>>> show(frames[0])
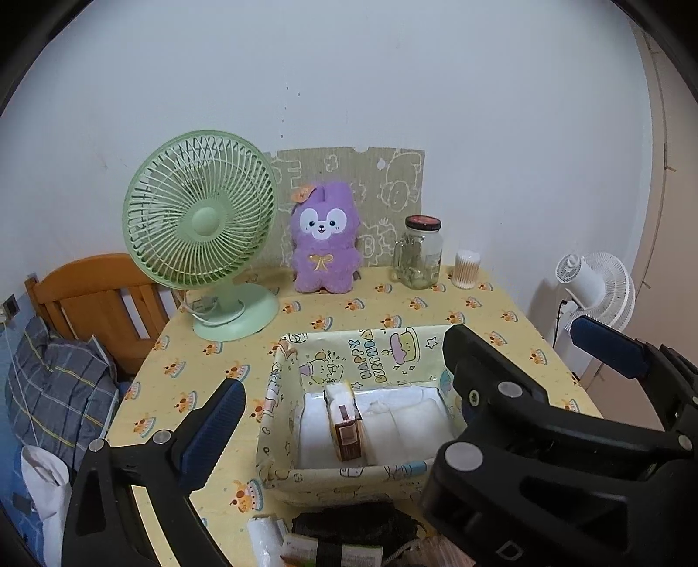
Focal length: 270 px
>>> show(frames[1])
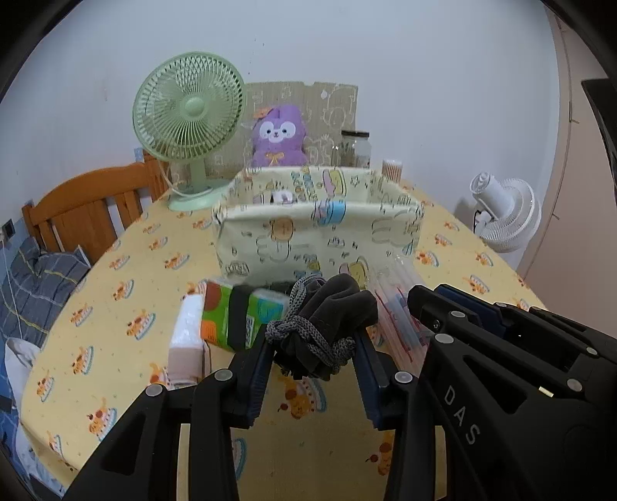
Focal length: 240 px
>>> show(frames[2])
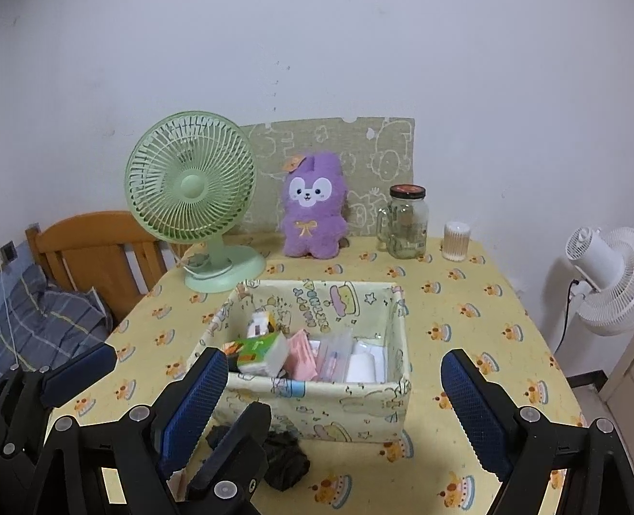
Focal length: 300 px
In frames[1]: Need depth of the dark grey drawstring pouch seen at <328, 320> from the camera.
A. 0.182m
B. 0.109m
B.
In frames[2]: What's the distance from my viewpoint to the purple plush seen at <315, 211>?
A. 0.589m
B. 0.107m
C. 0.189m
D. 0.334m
A.
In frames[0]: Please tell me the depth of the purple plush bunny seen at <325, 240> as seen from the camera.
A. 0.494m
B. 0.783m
A.
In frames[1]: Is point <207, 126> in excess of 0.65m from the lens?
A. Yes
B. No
B.
